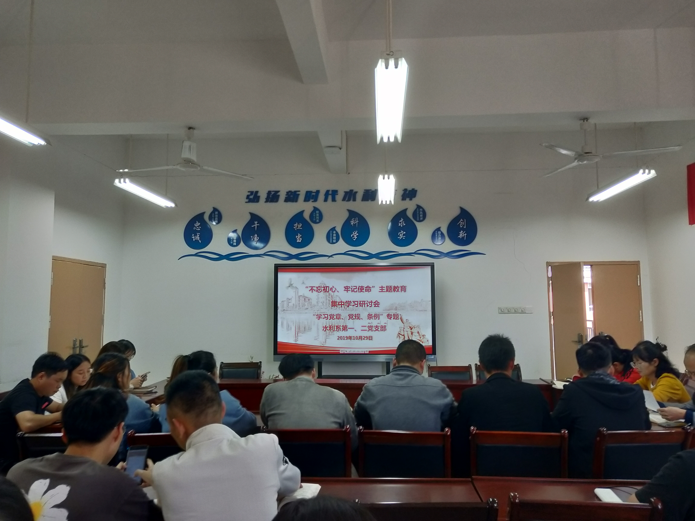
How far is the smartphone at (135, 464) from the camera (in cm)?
198.0
